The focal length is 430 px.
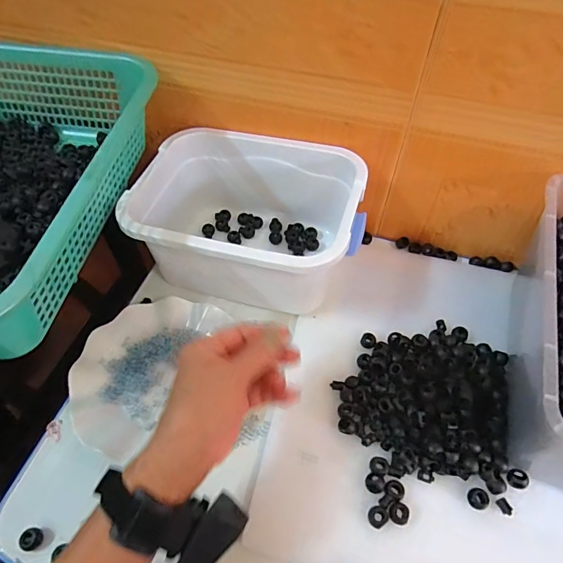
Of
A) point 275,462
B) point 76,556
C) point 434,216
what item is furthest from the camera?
point 434,216

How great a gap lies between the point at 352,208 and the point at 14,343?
33.5cm

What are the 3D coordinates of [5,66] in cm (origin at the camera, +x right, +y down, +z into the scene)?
(-34.8, -27.2, 54.1)

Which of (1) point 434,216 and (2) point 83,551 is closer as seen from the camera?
(2) point 83,551

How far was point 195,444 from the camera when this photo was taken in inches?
11.65

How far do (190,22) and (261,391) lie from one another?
15.88 inches

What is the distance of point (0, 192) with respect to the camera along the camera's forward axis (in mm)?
477

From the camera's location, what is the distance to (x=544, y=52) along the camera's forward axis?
0.39 metres

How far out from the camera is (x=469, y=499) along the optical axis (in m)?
0.39

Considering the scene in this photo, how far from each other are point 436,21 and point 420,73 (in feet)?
0.16

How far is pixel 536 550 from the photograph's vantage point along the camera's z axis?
374 mm

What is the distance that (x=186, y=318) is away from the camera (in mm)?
498

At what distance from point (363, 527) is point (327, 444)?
0.08m

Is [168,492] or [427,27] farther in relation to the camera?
[427,27]

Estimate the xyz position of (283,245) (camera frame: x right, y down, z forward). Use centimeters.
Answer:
(0.3, -4.8, 57.5)

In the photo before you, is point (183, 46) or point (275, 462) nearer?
point (275, 462)

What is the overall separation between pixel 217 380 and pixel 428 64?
357 mm

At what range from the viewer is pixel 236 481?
407 millimetres

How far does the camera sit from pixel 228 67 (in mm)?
511

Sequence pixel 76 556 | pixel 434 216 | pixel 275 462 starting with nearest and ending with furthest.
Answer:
1. pixel 76 556
2. pixel 275 462
3. pixel 434 216

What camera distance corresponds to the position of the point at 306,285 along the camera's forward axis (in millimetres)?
513

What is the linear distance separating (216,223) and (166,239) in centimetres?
17.3

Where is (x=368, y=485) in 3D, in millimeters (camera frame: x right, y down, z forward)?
(79, 187, 391)
